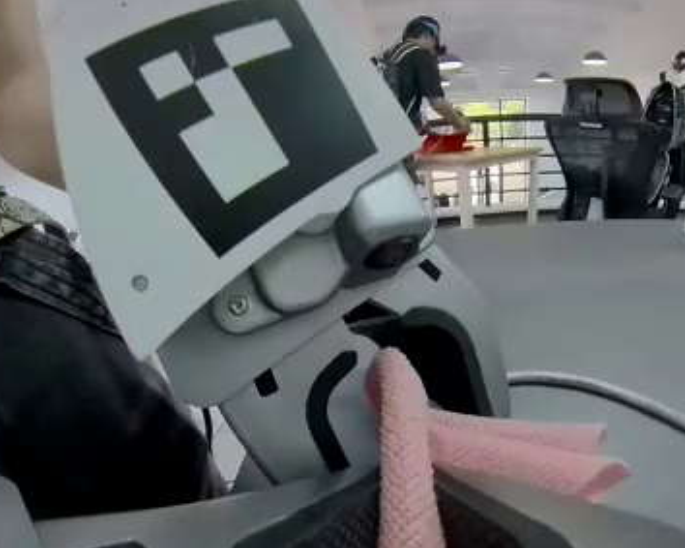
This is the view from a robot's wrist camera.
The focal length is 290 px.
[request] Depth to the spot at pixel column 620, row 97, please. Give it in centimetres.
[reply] It's about 71.2 centimetres away.
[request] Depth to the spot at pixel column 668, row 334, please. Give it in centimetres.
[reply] It's about 14.2 centimetres away.
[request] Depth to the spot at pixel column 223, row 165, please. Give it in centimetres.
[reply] It's about 7.9 centimetres away.
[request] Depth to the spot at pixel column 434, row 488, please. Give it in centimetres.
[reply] It's about 5.7 centimetres away.
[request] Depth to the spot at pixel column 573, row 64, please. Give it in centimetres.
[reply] It's about 300.7 centimetres away.
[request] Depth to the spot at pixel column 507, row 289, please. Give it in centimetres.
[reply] It's about 26.6 centimetres away.
